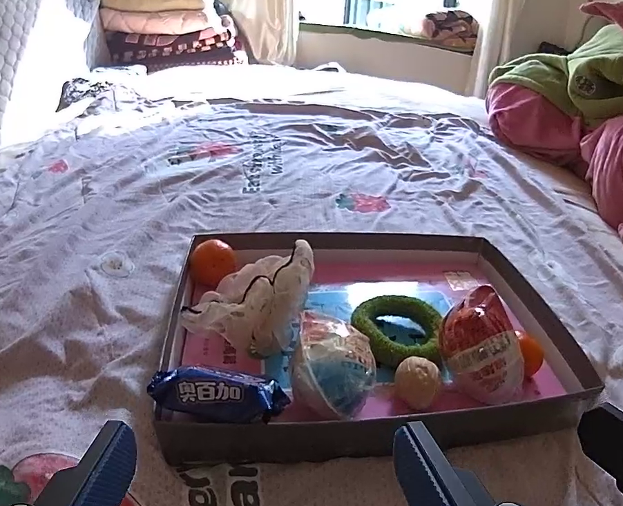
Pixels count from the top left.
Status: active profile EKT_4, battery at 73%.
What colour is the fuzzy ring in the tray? Green
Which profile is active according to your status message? The active profile is EKT_4.
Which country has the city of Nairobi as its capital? Kenya
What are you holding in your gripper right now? I'm not holding anything.
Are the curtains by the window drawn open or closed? Drawn open
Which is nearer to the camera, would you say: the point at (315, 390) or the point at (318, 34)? The point at (315, 390)
